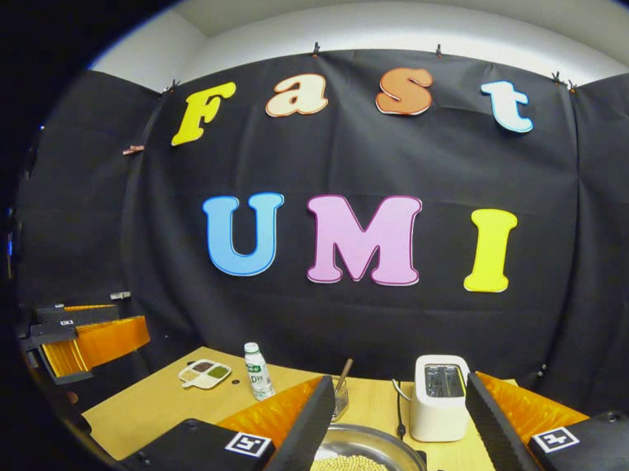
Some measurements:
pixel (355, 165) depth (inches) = 35
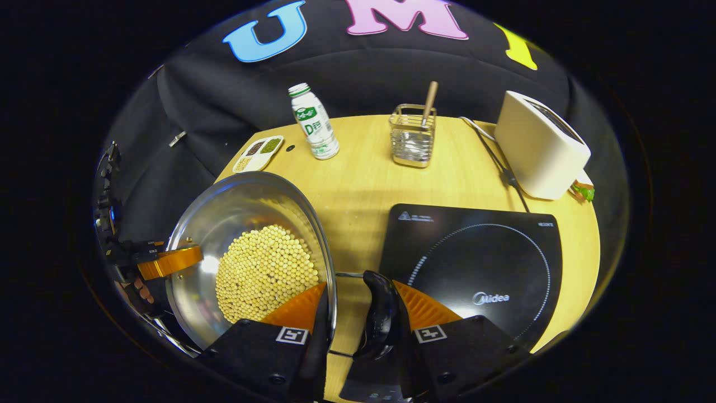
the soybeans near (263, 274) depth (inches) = 7
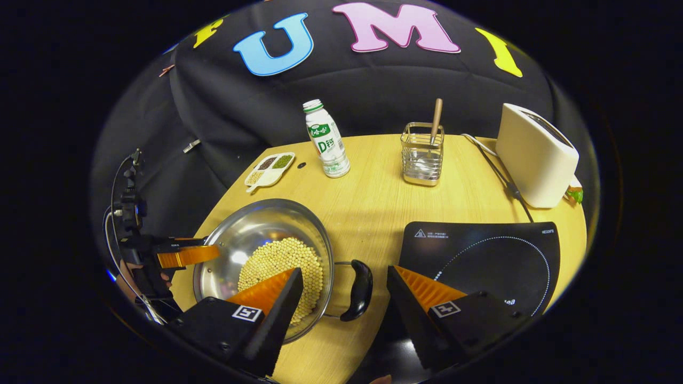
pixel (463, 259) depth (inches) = 6
